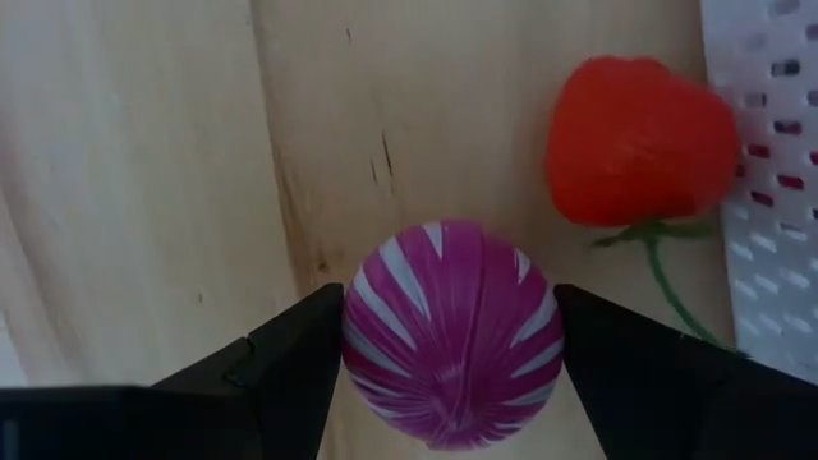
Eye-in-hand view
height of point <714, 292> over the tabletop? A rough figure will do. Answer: It's 0 millimeters up.
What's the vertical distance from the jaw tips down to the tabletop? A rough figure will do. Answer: The tips are 15 millimeters up.
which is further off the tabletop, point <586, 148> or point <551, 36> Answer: Point <586, 148> is higher.
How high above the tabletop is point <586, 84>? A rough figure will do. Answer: It's 15 millimeters up.
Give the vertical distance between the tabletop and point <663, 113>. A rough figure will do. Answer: It's 27 millimeters up.
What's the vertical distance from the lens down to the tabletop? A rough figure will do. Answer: It's 116 millimeters up.
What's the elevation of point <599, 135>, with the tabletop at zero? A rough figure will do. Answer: Its height is 25 millimeters.
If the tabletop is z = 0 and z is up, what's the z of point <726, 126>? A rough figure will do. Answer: It's 23 millimeters up.
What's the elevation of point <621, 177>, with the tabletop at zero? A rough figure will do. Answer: Its height is 30 millimeters.
